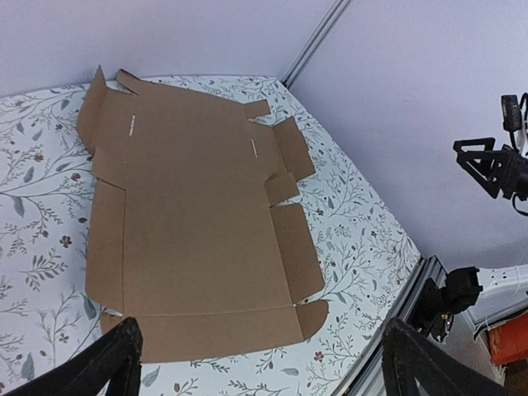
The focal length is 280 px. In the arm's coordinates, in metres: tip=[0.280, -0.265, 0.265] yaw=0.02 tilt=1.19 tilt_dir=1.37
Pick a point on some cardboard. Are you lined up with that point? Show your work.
Cardboard: pixel (195, 253)
Going straight down, the gripper lands at: (153, 365)
Error right in the image ≈ 0.034 m
Error up in the image ≈ 0.165 m
Image right, in the arm's axes = (cos(yaw), sin(yaw)) = (cos(0.02), sin(0.02)) = (1.000, 0.020)
Image up, in the arm's axes = (-sin(yaw), cos(yaw)) = (-0.020, 1.000)
Move = error right × image right + error up × image up = 0.034 × (1.000, 0.020) + 0.165 × (-0.020, 1.000) = (0.031, 0.166) m
New position = tip + move = (0.280, -0.265) + (0.031, 0.166) = (0.311, -0.099) m
Length of the move = √(0.031² + 0.166²) = 0.169 m
Lined up (within 0.02 m)? 0.169 ≥ 0.02, so no
